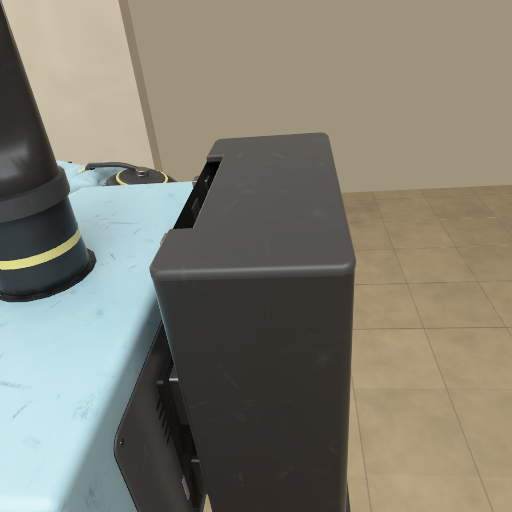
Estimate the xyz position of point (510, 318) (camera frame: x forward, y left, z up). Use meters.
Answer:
(1.954, -1.149, -0.282)

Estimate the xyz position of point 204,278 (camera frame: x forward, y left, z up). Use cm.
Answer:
(17.8, 2.1, -0.9)

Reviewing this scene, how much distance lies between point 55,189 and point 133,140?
1650 mm

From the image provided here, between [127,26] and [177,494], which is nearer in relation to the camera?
[177,494]

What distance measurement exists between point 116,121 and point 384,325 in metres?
1.464

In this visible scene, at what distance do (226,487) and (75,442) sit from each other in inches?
4.51

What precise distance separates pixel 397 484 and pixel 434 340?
0.709 metres

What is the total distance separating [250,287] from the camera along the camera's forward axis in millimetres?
179

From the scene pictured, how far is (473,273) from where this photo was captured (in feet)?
7.441

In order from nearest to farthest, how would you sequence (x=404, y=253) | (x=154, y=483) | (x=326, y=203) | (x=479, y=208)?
(x=326, y=203) < (x=154, y=483) < (x=404, y=253) < (x=479, y=208)

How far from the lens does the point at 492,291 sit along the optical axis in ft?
6.983

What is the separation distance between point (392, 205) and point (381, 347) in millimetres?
1442

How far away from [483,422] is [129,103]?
69.91 inches

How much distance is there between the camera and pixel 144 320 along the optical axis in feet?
0.822

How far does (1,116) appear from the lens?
0.769 feet

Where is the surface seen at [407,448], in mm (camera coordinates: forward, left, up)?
(1458, -511, -649)

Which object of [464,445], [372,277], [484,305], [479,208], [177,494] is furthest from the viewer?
[479,208]

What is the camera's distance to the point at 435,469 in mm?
1388

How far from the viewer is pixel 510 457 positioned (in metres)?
1.401

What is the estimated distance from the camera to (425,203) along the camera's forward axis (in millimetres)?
3012

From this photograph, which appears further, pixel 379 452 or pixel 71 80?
pixel 71 80

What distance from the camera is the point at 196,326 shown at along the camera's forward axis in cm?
19.3

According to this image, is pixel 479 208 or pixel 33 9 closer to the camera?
pixel 33 9
